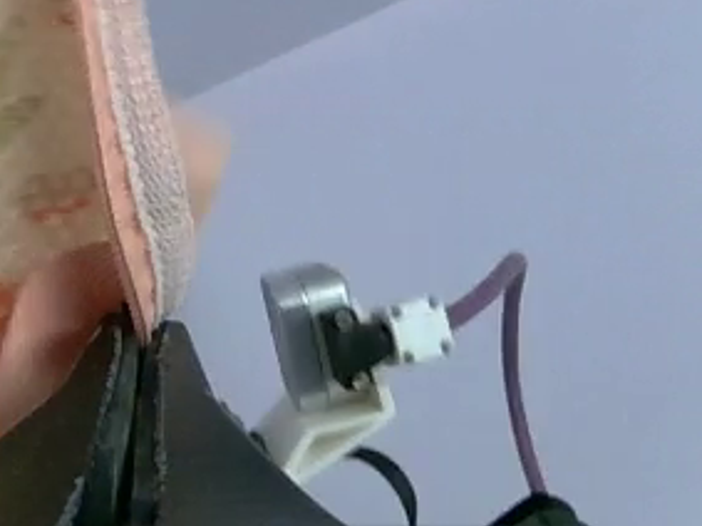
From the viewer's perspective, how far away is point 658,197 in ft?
2.73

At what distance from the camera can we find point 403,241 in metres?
0.91

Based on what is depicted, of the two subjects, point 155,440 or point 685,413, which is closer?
point 155,440

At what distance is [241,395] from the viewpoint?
91.7 cm

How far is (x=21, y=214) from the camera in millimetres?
138

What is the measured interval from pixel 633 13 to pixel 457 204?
0.733 ft

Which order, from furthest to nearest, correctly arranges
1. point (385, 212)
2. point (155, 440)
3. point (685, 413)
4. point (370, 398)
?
point (385, 212)
point (685, 413)
point (370, 398)
point (155, 440)

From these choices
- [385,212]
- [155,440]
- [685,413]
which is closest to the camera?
[155,440]

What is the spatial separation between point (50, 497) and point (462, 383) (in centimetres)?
78.2

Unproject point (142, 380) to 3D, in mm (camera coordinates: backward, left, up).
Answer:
(-114, 25, -14)

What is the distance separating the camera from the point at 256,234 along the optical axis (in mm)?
964

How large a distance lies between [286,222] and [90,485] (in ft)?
2.88

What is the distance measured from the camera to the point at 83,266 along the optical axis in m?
0.14

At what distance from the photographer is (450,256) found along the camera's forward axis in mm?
884

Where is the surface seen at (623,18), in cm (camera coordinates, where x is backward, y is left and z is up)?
(-88.8, -23.5, 21.4)

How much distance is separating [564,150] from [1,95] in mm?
774

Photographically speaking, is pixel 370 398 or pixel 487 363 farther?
pixel 487 363

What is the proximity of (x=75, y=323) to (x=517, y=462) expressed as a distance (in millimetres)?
711

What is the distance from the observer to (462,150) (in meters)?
0.91

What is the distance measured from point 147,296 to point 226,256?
842 millimetres

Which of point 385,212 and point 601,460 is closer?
point 601,460

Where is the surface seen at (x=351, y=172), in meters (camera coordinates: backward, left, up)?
(-0.946, 0.002, 0.087)

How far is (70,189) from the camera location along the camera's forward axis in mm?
139
